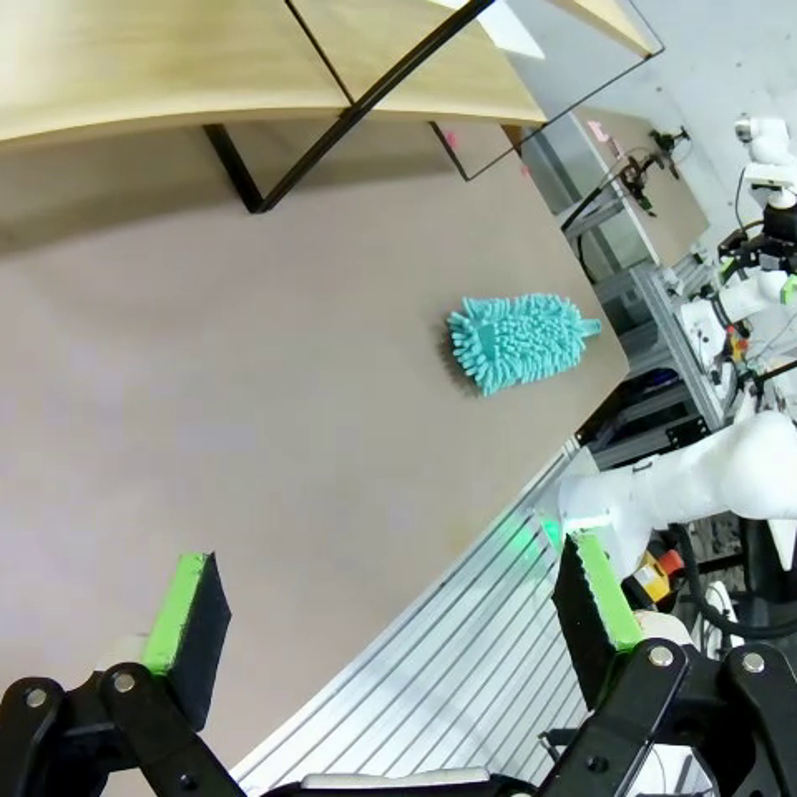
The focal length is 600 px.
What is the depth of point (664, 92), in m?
2.652
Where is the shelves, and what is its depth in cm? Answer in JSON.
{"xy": [107, 65], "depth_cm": 30.3}
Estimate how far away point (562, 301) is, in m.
0.820
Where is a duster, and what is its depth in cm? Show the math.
Pixel: (517, 341)
Edge pixels: (513, 297), (537, 378)
Size in the image = sqrt((537 - 513)^2 + (378 - 297)^2) = 84 px
True size ≈ 10.9 cm
Depth = focal length * true size / size in the image = 600 * 10.9 / 84 = 77.9 cm
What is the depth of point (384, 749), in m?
0.626
